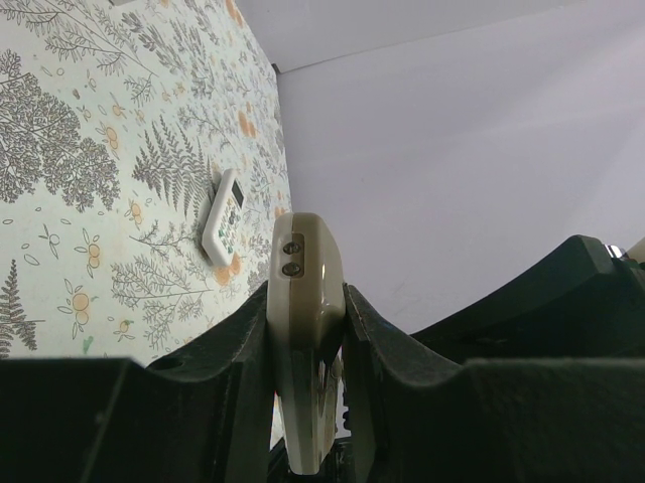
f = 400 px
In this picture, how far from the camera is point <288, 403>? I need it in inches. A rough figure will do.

5

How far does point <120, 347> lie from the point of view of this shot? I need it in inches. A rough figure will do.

11

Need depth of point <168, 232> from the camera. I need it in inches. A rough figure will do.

14

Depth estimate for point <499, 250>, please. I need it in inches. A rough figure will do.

31

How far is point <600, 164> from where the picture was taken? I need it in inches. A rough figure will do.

30

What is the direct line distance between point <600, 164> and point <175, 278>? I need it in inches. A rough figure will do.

32

